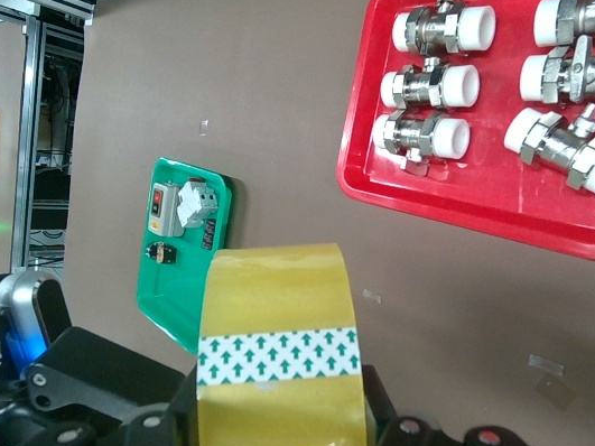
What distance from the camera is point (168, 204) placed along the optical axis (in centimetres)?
83.1

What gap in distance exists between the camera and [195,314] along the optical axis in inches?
32.58

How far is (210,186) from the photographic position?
780mm

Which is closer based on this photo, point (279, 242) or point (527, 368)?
point (527, 368)

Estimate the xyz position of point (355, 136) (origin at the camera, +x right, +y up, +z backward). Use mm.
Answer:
(74, 109, -545)

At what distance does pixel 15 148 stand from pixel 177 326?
146.7 cm

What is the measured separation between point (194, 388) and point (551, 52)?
392mm

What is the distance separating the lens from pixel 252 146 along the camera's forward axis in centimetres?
72.8

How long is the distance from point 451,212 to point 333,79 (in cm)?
26.5

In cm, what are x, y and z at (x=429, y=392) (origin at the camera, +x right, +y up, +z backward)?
(15.3, -19.7, -49.1)

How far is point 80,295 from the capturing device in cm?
128.8

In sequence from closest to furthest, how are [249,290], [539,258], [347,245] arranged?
[249,290], [539,258], [347,245]

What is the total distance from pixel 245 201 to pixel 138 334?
0.496 meters

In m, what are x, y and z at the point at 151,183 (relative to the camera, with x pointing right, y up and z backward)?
(-0.293, 0.080, -0.890)

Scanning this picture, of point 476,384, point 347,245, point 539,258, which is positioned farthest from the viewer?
point 347,245

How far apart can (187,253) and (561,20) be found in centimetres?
70.0

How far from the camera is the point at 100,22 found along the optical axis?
1.209 meters

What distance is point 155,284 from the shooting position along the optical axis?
93.7 centimetres

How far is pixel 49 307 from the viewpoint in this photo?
0.272 metres

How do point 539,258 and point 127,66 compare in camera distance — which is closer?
point 539,258

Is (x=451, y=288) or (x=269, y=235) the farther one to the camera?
(x=269, y=235)

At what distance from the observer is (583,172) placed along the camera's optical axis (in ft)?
1.119

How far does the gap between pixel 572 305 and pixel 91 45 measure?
4.388 feet
